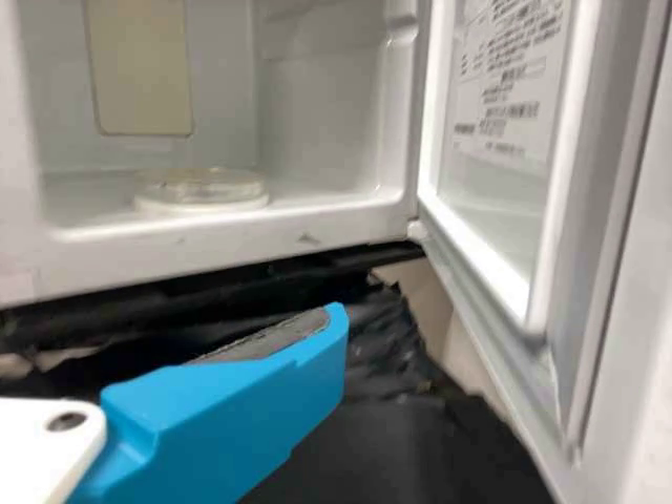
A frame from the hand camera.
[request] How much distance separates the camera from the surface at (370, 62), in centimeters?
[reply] The camera is 41.0 cm from the surface at (370, 62).
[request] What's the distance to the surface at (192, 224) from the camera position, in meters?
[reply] The depth is 0.280 m.
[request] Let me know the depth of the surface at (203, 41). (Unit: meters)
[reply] Somewhere near 0.509 m.
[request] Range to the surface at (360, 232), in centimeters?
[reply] Depth: 38.5 cm.
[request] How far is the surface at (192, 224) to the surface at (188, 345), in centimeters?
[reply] approx 8.7 cm
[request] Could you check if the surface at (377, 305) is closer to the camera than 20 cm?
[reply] No.
